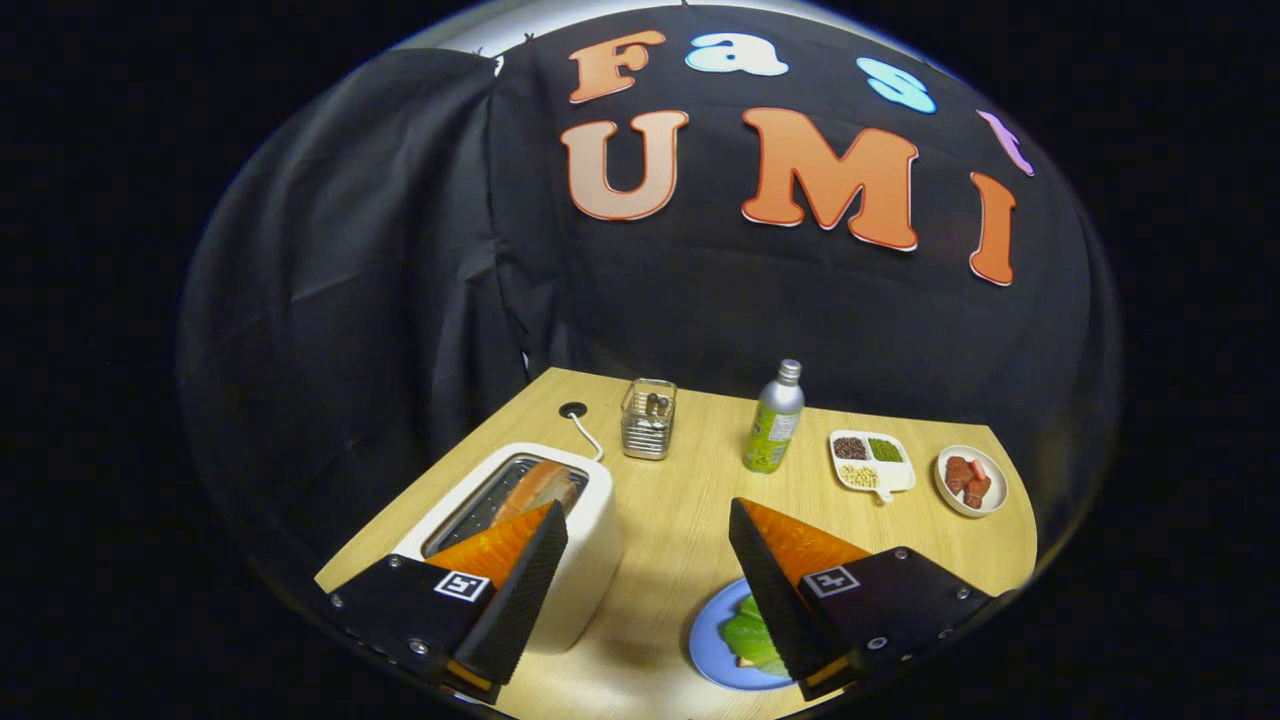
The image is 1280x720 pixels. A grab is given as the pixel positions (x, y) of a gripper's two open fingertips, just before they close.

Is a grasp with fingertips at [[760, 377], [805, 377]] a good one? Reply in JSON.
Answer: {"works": true}

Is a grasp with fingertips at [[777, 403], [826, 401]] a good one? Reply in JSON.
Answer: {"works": false, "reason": "misses"}

